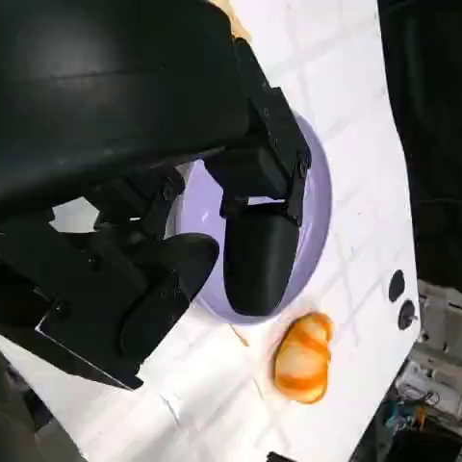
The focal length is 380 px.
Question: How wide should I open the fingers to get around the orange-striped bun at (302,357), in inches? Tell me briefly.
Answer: In reality, the orange-striped bun at (302,357) is 2.5 inches wide.

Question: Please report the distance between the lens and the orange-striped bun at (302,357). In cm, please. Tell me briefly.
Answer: The orange-striped bun at (302,357) sits 40.4 centimetres from the camera.

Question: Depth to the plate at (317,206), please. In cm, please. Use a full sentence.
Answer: From where the picture was taken, the plate at (317,206) is about 40.5 centimetres away.

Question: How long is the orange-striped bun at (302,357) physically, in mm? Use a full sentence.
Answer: Based on the photo, the length of the orange-striped bun at (302,357) is estimated at 95 millimetres.

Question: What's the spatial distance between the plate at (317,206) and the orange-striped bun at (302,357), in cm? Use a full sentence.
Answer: Measured point to point, the plate at (317,206) and the orange-striped bun at (302,357) are 16.2 centimetres apart.

